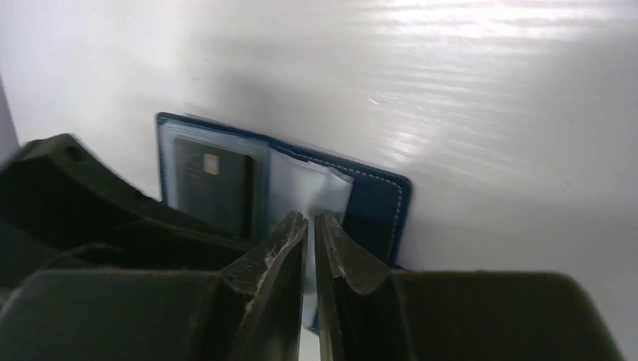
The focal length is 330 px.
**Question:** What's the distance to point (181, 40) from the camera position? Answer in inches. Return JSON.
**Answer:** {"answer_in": 7.6}

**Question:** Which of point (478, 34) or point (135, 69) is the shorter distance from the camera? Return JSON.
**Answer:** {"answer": "point (478, 34)"}

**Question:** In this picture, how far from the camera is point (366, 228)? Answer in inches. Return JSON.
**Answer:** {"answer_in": 5.7}

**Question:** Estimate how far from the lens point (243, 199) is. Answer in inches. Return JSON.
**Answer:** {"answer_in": 7.0}

